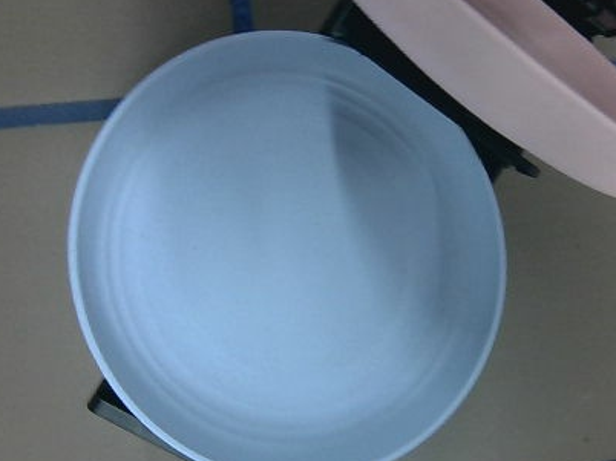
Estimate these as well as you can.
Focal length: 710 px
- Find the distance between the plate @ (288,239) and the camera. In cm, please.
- 35.5 centimetres
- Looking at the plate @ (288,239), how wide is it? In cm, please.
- 20.0 centimetres
